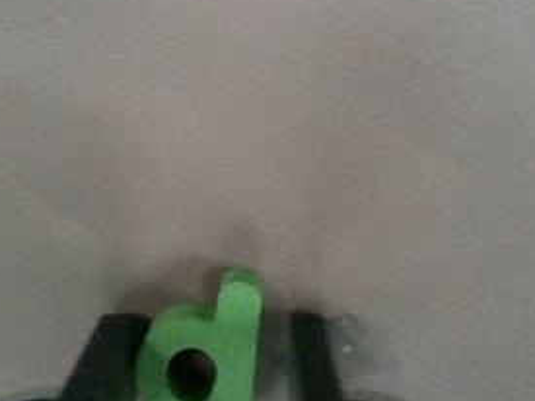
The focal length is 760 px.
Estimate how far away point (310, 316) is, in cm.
15.4
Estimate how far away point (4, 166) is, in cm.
15.2
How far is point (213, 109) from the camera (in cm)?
14.7
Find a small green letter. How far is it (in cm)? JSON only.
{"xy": [199, 353], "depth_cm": 15.4}
